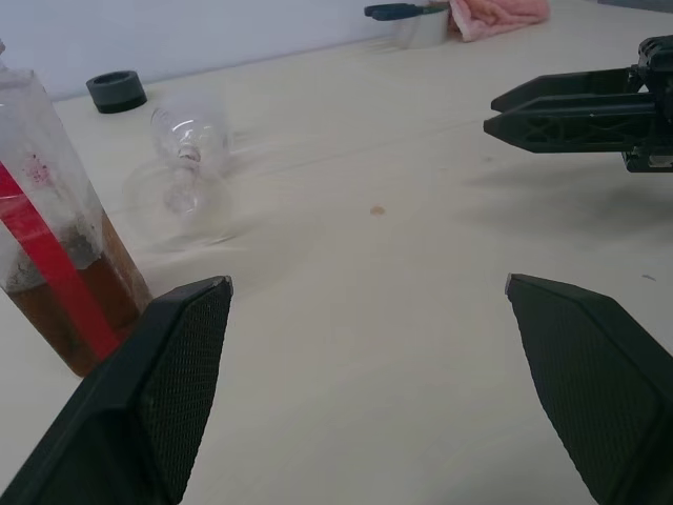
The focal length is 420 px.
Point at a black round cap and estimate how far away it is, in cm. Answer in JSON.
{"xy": [118, 92], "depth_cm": 51.8}
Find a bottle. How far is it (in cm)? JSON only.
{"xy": [70, 276], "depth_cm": 17.4}
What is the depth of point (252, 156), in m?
0.383
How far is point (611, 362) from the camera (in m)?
0.066
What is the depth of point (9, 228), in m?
0.155
